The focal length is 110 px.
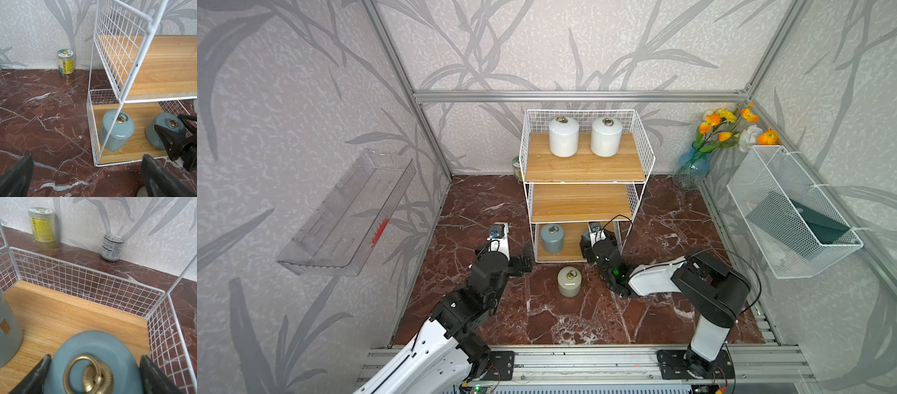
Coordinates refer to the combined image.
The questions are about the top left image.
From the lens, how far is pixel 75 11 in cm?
44.7

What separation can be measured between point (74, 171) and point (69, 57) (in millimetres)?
419

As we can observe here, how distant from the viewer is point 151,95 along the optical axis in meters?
0.142

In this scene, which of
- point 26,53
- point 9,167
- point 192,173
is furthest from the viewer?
point 26,53

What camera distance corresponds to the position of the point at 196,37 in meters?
0.300

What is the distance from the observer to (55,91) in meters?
0.455

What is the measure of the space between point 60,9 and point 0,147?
50.8cm

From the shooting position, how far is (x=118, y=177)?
0.297 metres

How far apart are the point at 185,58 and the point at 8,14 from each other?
593mm

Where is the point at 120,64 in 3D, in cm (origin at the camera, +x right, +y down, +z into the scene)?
(3.0, -4.5, 16.2)

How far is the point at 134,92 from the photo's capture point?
140mm

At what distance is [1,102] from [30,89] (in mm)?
113

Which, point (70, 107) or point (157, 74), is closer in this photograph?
point (157, 74)

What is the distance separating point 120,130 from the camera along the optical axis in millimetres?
272

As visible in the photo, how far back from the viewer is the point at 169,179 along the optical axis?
7.1cm

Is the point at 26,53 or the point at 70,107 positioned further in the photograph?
the point at 26,53

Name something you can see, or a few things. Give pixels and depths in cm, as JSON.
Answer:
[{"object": "yellow-labelled jar", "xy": [66, 62], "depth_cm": 49.9}]

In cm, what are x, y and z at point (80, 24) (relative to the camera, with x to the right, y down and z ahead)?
(-8.2, -30.7, 48.4)
